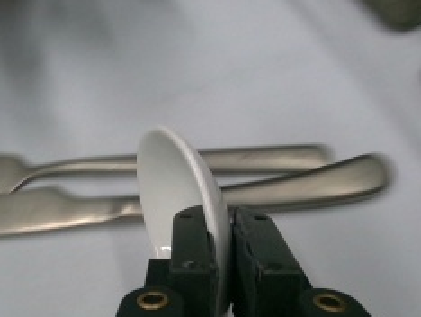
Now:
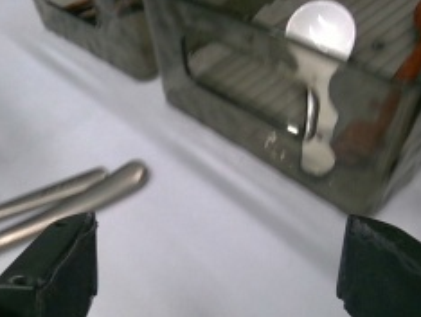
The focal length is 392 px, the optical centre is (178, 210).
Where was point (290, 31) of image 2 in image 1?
out of view
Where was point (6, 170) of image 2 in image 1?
[190, 102]
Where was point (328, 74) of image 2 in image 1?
out of view
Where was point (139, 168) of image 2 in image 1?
[379, 167]
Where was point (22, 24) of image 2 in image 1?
out of view
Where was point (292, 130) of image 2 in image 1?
out of view
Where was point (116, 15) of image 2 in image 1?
out of view
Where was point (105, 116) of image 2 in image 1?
[332, 67]
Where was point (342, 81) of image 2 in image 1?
out of view
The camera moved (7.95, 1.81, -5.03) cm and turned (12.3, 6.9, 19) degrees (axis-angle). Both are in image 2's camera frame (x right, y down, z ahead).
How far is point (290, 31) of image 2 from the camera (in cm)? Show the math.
Same point in image 1: out of view, so can't triangulate
Depth ≈ 24.7 cm
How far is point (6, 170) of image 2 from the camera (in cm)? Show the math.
Same point in image 1: (190, 102)
Lens distortion: small
Without the rotation = (190, 102) rotated by (-12.3, -6.9, -19) degrees = (122, 196)
Disparity in x = 122 - 6 = 116 px
Pixels from centre = 122 - 178 = -56 px
Depth = (focal length * move right - pixels from centre * move ahead) / disparity = (392 * 7.95 - (-56) * (-5.03)) / 116 = (3116.4 - 281.68) / 116 = 2834.72 / 116 = 24.4 cm
